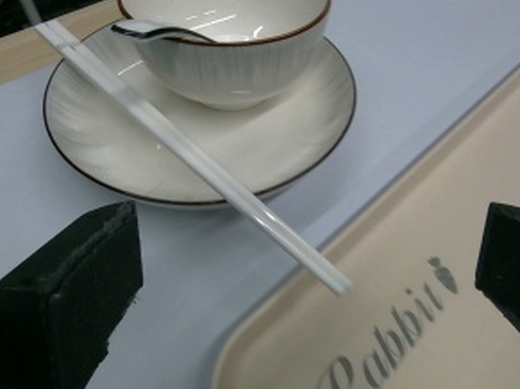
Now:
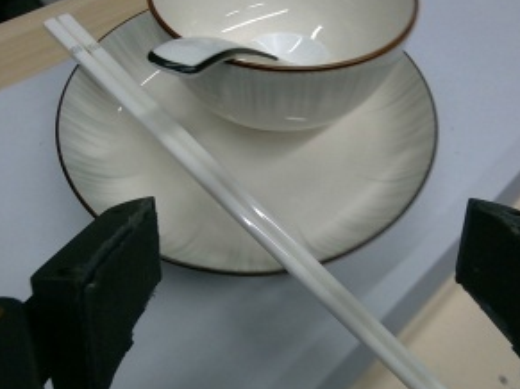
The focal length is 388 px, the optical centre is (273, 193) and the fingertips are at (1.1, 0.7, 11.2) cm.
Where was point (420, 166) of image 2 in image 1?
[340, 128]
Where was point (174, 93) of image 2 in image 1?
[147, 84]
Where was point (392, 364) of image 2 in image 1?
[315, 272]
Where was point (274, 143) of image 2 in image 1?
[230, 119]
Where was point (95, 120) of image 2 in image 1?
[78, 104]
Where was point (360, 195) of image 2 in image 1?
[295, 156]
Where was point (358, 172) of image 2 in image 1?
[296, 139]
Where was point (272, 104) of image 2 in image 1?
[214, 76]
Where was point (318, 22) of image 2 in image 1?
[259, 23]
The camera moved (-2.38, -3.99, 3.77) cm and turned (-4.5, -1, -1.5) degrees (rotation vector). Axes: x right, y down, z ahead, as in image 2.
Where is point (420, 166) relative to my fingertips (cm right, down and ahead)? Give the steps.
In image 1: (340, 128)
Lens distortion: small
With the camera's turn undone = (340, 128) rotated by (4.5, 1, 1.5) degrees = (350, 98)
Shift in x = 350 - 420 = -70 px
Pixels from centre = 350 - 273 = 77 px
Depth = (focal length × move right - pixels from centre × move ahead) / shift = (388 × (-2.38) - 77 × 3.77) / (-70) = (-923.44 - 290.29) / (-70) = -1213.73 / (-70) = 17.3 cm
Right of the camera = (x - centre x) × depth / focal length = (420 - 273) × 17.3 / 388 = 6.6 cm
Down from the camera = (y - centre y) × depth / focal length = (166 - 193) × 17.3 / 388 = -1.2 cm
Offset = (right, down, depth) - fingertips = (6.6, -1.2, 17.3) - (1.1, 0.7, 11.2) = (5.5, -1.9, 6.1) cm
Would the fingertips close on that exact spot? no
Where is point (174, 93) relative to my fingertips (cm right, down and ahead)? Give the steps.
In image 1: (147, 84)
Lens distortion: small
With the camera's turn undone = (147, 84) rotated by (4.5, 1, 1.5) degrees = (155, 48)
Shift in y = 48 - 93 = -45 px
Pixels from centre = 48 - 193 = -145 px
Depth = (focal length × move down - pixels from centre × move ahead) / shift = (388 × (-3.99) - (-145) × 3.77) / (-45) = (-1548.12 - (-546.65)) / (-45) = -1001.47 / (-45) = 22.3 cm
Right of the camera = (x - centre x) × depth / focal length = (174 - 273) × 22.3 / 388 = -5.7 cm
Down from the camera = (y - centre y) × depth / focal length = (93 - 193) × 22.3 / 388 = -5.7 cm
Offset = (right, down, depth) - fingertips = (-5.7, -5.7, 22.3) - (1.1, 0.7, 11.2) = (-6.8, -6.4, 11.1) cm
Would the fingertips close on that exact spot? no
